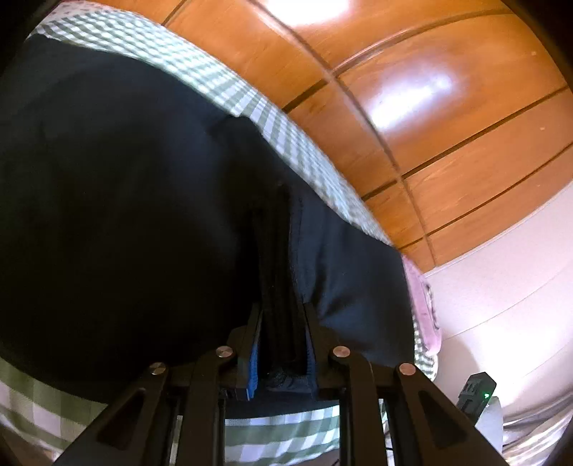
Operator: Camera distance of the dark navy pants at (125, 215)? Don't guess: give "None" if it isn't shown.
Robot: 0.090 metres
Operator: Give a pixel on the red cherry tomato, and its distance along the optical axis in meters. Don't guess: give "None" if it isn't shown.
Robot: None
